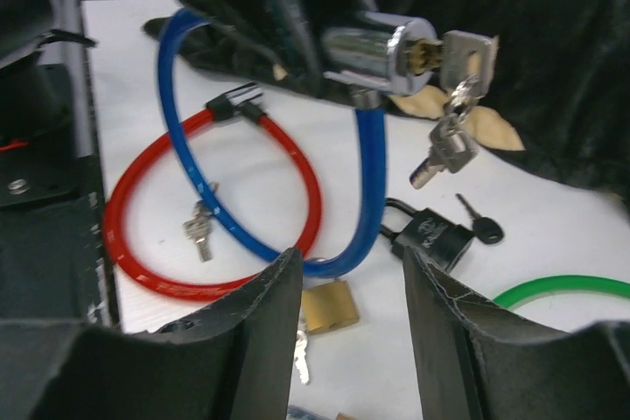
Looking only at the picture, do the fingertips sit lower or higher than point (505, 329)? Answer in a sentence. The fingertips are higher in the picture.
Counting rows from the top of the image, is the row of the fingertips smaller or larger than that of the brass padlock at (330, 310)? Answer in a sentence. The row number is smaller for the fingertips.
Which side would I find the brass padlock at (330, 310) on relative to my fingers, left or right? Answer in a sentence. With the gripper as reference, the brass padlock at (330, 310) sits to the left.
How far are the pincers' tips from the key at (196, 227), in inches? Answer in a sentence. The key at (196, 227) lies roughly 7.8 inches from the fingertips.
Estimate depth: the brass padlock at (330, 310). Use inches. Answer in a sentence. The estimated depth of the brass padlock at (330, 310) from the camera is 10.4 inches.
